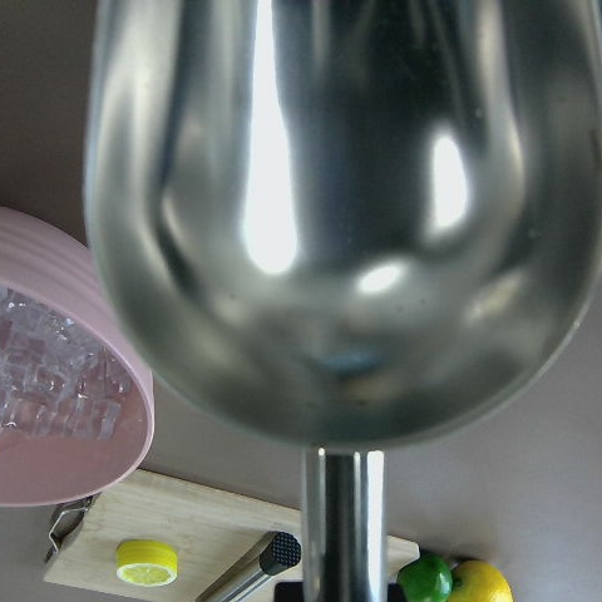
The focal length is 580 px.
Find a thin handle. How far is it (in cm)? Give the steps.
Location: (344, 483)
Opposite edges: (304, 524), (384, 524)
Size in pixels = 384 − 304 = 80 px
True size ≈ 1.5 cm
Distance from the camera = focal length × true size ÷ size in pixels = 580 × 1.5 ÷ 80 = 10.9 cm
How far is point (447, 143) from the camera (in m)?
0.123
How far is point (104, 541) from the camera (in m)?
0.563
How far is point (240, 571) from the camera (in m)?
0.596
